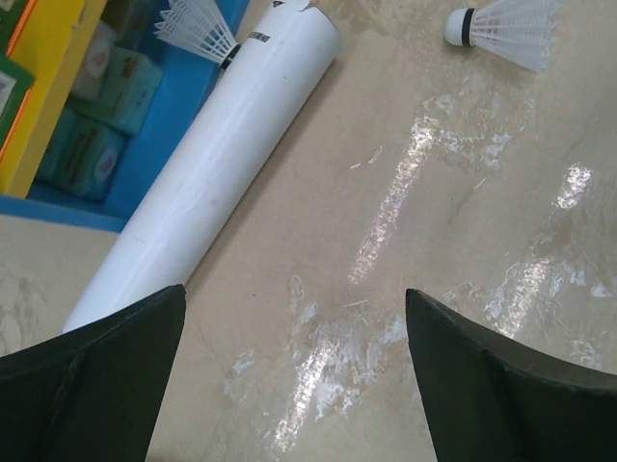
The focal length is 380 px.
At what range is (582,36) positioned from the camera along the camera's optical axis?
11.26 inches

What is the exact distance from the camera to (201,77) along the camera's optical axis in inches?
13.70

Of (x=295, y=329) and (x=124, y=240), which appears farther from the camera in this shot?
(x=295, y=329)

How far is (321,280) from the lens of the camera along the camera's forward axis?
312 millimetres

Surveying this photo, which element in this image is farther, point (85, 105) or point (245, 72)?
point (85, 105)

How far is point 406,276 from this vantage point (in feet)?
0.973

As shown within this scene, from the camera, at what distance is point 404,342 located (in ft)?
0.956

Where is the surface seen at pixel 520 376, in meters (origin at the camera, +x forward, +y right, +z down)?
(0.068, 0.038, 0.026)

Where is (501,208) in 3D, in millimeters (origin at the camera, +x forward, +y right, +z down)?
(286, 143, -20)

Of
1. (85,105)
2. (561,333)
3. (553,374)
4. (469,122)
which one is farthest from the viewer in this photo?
(85,105)

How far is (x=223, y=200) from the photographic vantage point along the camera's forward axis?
0.292 metres

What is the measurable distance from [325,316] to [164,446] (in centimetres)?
18.6

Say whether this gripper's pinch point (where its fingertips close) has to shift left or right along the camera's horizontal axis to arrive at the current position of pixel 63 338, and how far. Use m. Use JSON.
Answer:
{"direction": "left", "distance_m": 0.054}

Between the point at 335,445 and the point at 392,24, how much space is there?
0.353m

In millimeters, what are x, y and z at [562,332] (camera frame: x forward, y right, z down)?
(267, 178, 71)

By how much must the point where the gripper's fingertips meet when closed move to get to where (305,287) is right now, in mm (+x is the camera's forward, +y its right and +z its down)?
(166, 0, 20)

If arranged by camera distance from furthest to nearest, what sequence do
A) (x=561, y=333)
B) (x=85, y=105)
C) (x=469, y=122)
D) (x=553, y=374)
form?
(x=85, y=105) → (x=469, y=122) → (x=561, y=333) → (x=553, y=374)

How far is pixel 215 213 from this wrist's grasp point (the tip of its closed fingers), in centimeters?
16.5

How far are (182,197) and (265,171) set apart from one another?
0.271 feet

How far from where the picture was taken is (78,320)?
11.34 inches

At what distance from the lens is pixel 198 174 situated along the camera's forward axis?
0.916 feet

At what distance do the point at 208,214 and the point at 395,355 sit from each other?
0.182 meters

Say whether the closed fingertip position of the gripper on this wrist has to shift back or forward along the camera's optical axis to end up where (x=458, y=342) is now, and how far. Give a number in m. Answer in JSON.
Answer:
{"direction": "back", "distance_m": 0.054}

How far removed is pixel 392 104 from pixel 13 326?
1.418ft

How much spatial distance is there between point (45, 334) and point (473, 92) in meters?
0.456

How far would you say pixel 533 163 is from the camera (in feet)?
0.932

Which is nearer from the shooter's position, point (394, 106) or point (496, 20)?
point (496, 20)
